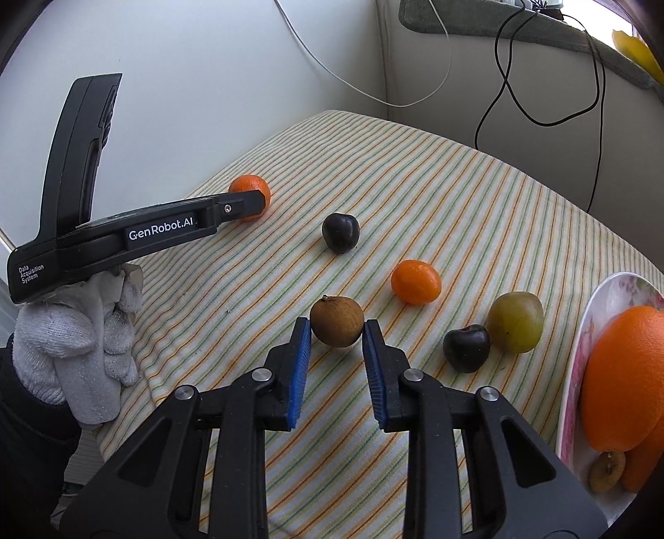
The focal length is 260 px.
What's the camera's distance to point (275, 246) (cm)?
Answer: 18.0 cm
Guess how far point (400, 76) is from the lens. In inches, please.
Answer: 14.3 in
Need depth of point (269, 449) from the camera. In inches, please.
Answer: 3.9 in
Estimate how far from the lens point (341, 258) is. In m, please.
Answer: 0.165 m
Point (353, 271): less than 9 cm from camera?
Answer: nope
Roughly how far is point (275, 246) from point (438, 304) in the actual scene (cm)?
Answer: 11.6 cm
